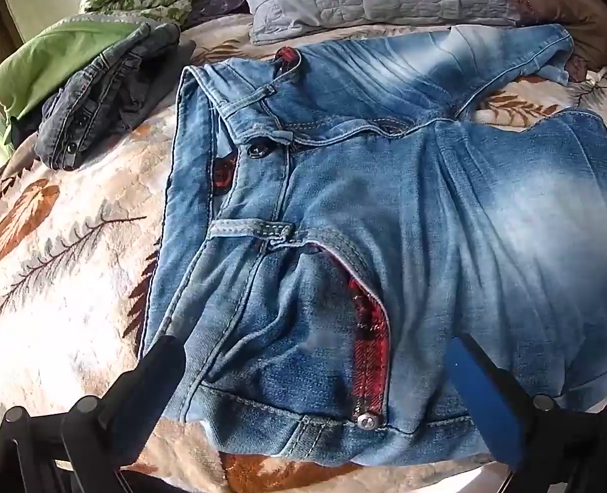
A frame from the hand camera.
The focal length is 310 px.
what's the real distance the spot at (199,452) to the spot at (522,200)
~244 mm

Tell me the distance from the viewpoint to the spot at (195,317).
~147 mm

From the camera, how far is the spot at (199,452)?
~140 mm

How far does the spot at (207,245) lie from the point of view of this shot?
~174 mm

